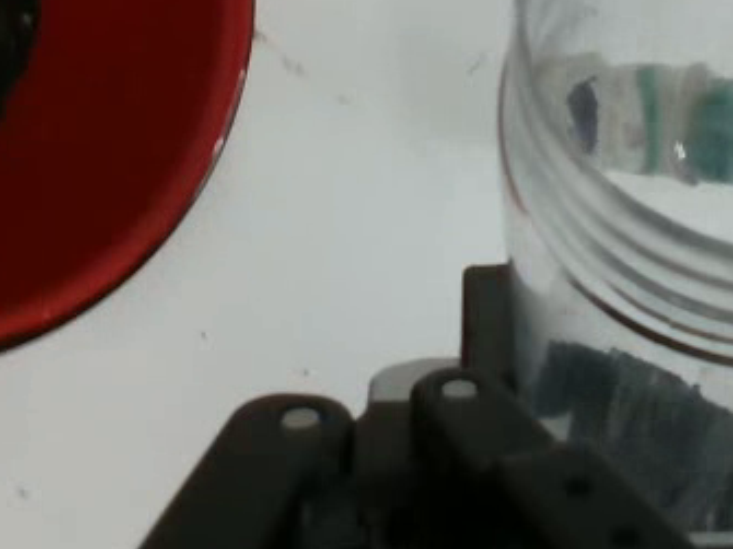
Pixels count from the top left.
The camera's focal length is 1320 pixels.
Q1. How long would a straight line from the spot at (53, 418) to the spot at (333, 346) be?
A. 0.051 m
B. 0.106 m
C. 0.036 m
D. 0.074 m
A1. B.

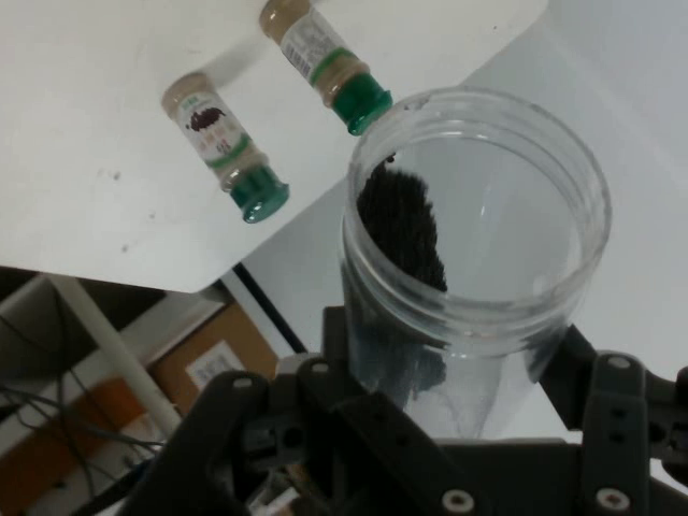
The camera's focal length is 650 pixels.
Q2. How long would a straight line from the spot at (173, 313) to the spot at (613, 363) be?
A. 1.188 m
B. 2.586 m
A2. A.

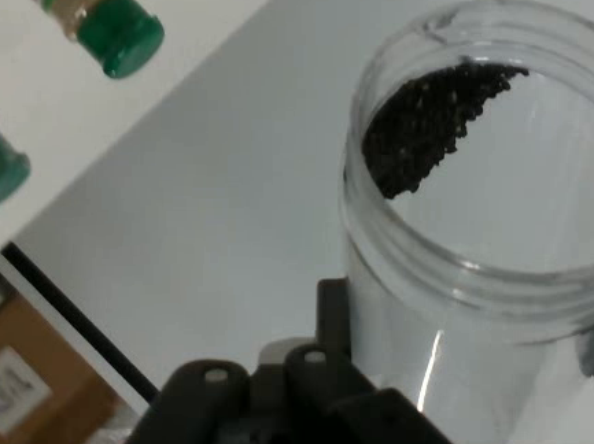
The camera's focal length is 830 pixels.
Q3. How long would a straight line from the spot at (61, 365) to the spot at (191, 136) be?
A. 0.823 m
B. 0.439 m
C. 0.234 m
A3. B.

